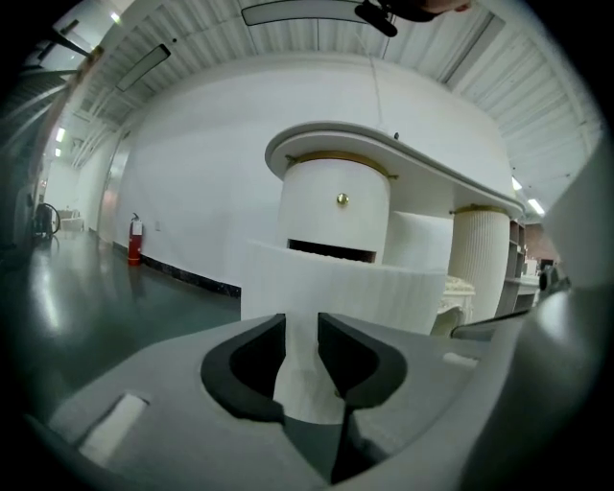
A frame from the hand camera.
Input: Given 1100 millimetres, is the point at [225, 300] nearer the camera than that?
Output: yes
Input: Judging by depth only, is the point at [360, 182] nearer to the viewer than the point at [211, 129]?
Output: yes
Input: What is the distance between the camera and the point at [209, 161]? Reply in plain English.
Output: It's 913 millimetres away.
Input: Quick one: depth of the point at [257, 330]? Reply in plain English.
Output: That's 74 millimetres.
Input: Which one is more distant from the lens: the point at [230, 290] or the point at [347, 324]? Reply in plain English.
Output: That's the point at [230, 290].
